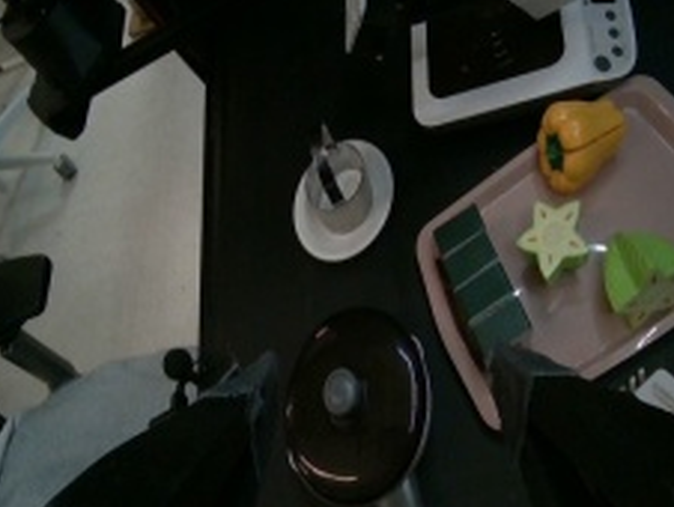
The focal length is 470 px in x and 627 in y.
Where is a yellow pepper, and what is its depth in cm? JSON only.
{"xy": [574, 138], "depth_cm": 36.3}
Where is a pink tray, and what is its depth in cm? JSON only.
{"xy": [669, 177], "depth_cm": 36.9}
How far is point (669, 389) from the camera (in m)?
0.313
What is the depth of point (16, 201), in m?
1.691
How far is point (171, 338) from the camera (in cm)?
116.0
